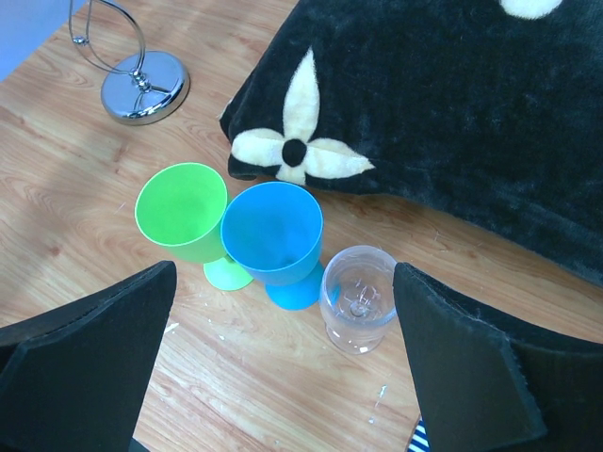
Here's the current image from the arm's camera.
1. From the wrist camera's view, on which side of the gripper, left or right, could another object sit while sharing the green cup located at x=183, y=201's side?
1) left
2) right
1) left
2. Suppose a toy car drives from the green cup located at x=183, y=201 straight to the photo's left side. Does it have to cross the middle of the photo?
1) yes
2) no
2) no
